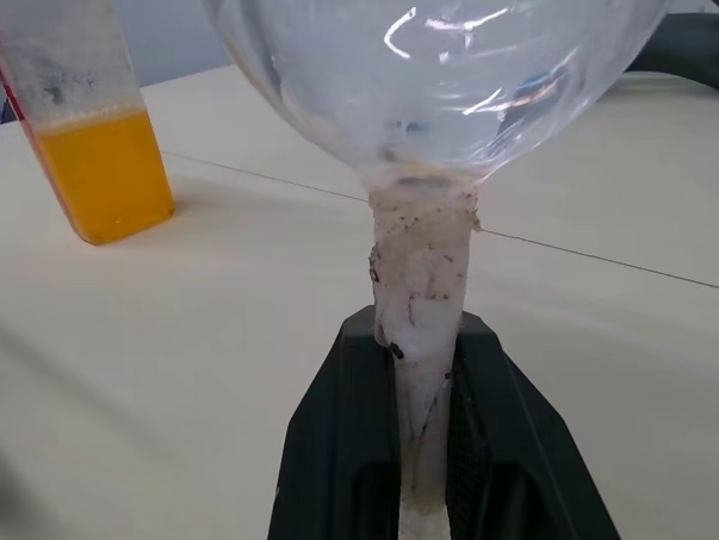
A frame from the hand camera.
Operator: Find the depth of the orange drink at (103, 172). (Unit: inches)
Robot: ~9.6 in
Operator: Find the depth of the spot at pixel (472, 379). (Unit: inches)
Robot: ~2.6 in
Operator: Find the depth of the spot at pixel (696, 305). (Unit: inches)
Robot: ~6.7 in
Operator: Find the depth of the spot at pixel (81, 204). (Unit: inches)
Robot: ~9.6 in
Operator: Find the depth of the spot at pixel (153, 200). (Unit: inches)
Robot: ~10.6 in
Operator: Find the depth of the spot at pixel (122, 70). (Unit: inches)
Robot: ~9.0 in
